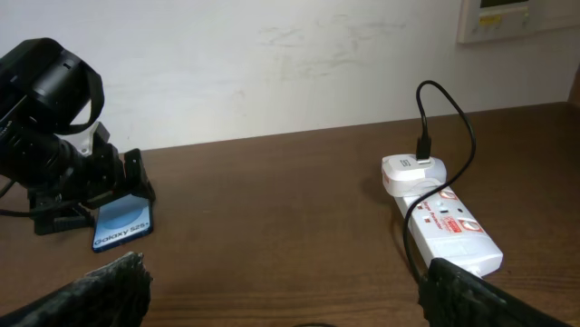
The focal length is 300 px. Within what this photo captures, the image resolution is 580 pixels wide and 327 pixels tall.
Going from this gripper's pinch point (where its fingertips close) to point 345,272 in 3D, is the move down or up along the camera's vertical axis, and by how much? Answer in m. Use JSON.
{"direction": "down", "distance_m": 0.077}

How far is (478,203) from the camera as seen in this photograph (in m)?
0.36

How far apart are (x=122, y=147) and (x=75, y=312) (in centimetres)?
66.4

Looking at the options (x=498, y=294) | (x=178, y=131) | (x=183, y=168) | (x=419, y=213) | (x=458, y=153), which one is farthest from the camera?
(x=178, y=131)

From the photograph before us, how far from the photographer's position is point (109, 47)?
1.790 ft

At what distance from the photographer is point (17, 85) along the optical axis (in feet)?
0.87

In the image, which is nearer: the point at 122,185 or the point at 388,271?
the point at 388,271

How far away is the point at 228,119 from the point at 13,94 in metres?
0.37

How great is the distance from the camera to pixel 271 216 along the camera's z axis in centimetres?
39.1

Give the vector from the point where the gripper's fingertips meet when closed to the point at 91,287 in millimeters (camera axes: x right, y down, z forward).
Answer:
(-47, -5, -25)

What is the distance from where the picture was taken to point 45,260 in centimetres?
37.3

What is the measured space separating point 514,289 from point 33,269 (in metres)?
0.53

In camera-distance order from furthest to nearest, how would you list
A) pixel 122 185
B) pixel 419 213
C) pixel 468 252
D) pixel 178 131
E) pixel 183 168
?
pixel 178 131
pixel 183 168
pixel 122 185
pixel 419 213
pixel 468 252

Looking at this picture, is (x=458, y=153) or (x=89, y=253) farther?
(x=458, y=153)

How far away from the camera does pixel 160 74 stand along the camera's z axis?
569 millimetres

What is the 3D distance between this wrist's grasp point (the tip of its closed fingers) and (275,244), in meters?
0.26

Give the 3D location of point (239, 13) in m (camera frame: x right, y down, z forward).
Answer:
(-0.084, -0.264, 0.518)

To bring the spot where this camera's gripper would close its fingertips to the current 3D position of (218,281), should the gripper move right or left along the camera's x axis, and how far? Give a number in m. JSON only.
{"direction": "left", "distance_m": 0.072}

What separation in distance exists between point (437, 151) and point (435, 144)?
2.3 centimetres

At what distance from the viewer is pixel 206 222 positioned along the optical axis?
399 mm

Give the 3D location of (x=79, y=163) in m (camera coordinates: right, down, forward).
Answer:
(-0.233, 0.001, 0.327)

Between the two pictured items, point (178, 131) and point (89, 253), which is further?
point (178, 131)

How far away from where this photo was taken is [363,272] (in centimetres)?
29.5

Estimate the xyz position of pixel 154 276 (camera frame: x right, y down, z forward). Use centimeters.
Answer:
(-14.8, 12.7, 32.6)

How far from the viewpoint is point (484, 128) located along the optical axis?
1.737 ft

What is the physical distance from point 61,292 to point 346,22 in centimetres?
55.9

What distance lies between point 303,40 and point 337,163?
0.24 meters
